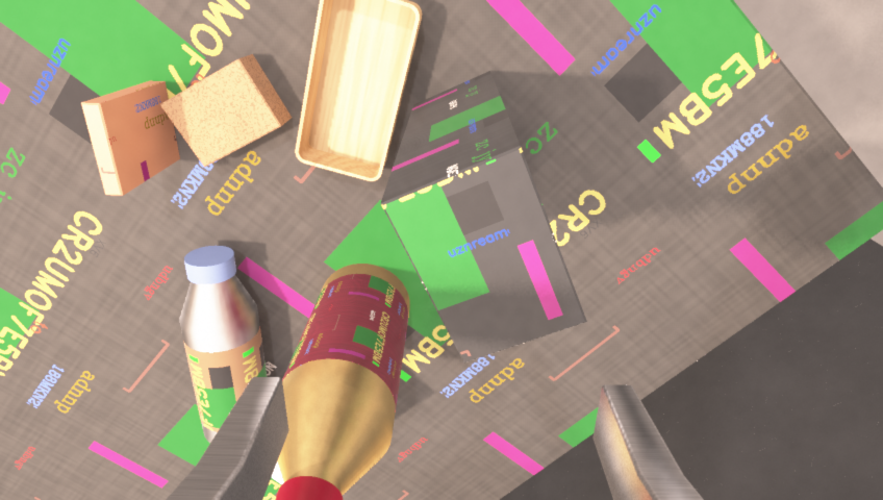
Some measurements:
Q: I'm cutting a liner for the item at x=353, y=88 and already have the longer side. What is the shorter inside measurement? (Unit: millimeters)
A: 48 millimetres
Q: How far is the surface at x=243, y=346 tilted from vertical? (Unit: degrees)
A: 37°
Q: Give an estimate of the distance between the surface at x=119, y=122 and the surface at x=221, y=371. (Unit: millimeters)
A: 170 millimetres
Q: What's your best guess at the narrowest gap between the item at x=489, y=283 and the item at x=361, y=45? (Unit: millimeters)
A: 8 millimetres
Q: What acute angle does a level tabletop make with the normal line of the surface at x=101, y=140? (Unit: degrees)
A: 88°
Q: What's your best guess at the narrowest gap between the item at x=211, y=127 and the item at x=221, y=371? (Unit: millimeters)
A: 60 millimetres
